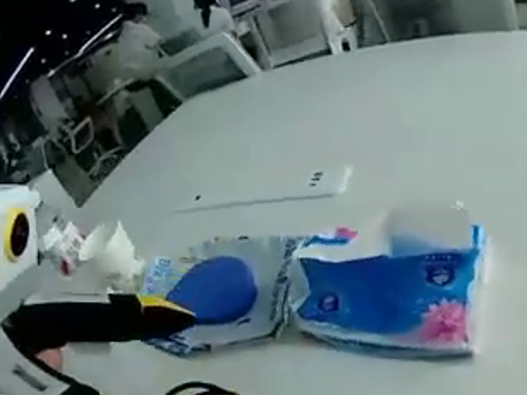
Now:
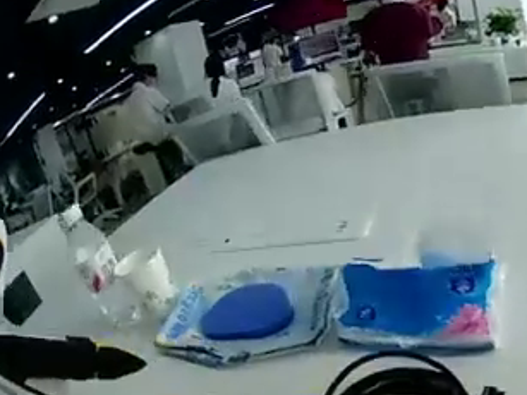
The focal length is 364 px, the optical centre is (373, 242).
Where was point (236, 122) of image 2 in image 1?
[219, 58]
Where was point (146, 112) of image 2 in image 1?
[138, 49]
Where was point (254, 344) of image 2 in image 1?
[216, 332]
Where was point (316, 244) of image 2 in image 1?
[288, 201]
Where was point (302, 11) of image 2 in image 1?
out of view
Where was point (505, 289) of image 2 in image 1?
[490, 275]
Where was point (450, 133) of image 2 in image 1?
[448, 62]
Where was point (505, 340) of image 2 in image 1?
[485, 341]
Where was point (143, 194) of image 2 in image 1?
[141, 131]
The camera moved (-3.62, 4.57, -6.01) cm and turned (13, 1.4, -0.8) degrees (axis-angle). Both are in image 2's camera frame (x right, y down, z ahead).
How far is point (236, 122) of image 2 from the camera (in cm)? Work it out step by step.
Match in image 1: (219, 58)
Lens distortion: too large to triangulate
Depth ≈ 105.5 cm
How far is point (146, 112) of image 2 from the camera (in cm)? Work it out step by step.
Match in image 1: (138, 49)
Lens distortion: too large to triangulate
Depth ≈ 269.0 cm
